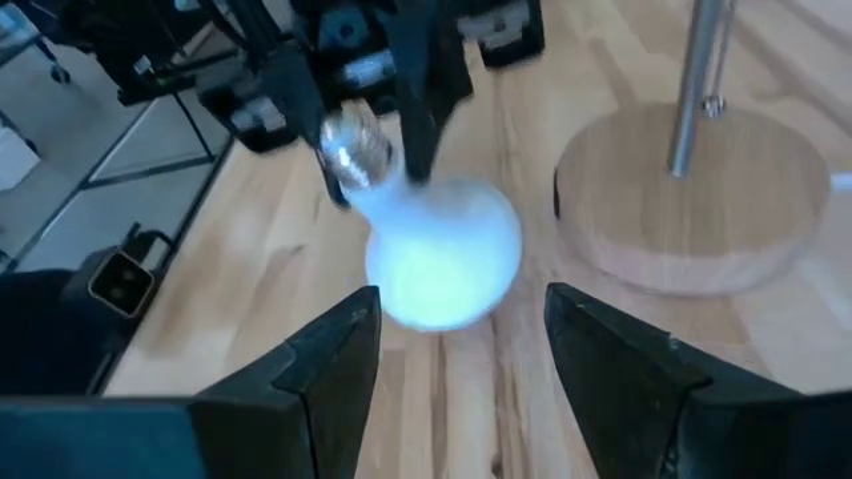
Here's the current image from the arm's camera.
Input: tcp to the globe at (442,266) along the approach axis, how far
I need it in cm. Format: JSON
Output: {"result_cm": 7.1}
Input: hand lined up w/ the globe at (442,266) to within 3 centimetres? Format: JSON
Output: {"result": true}
